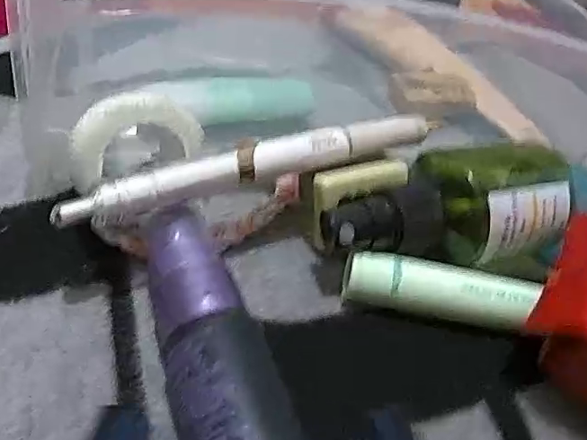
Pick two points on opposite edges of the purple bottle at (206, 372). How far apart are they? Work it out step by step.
Actual size ≈ 2.7 cm
Edges: (165, 390), (267, 347)
Apparent size = √((267 − 165)² + (390 − 347)²) = 111 px
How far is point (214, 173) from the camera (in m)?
0.150
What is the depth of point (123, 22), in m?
0.146
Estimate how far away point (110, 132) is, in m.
0.148
